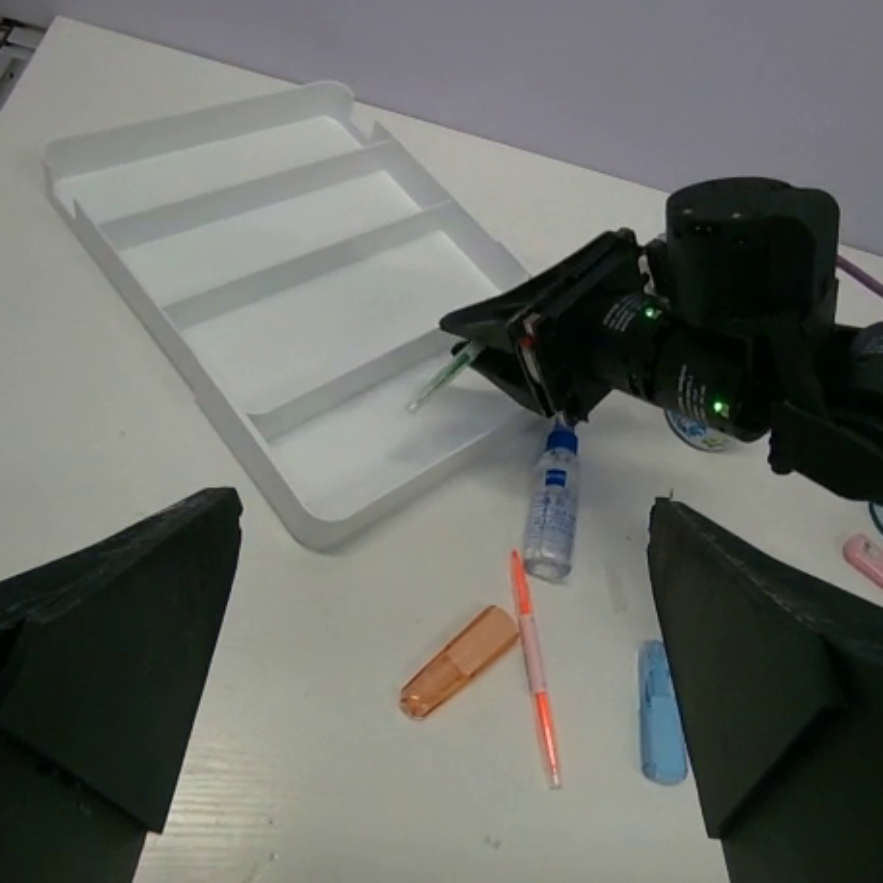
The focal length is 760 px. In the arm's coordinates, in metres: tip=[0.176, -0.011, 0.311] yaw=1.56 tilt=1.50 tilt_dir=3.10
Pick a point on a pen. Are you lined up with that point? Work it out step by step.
Pen: at (544, 727)
Spot straight below the gripper: (258, 783)
Offset right in the image ≈ 0.158 m
Offset up in the image ≈ 0.040 m
Image right, in the arm's axes = (cos(yaw), sin(yaw)) = (cos(1.56), sin(1.56)) = (0.011, 1.000)
Image up, in the arm's axes = (-sin(yaw), cos(yaw)) = (-1.000, 0.011)
Move = offset right · image right + offset up · image up = 0.158 · (0.011, 1.000) + 0.040 · (-1.000, 0.011) = (-0.038, 0.158) m
Goal = tip + move = (0.176, -0.011) + (-0.038, 0.158) = (0.138, 0.147) m
Length of the move = √((-0.038)² + 0.158²) = 0.163 m
Lined up (within 0.02 m)? 0.163 ≥ 0.02, so no
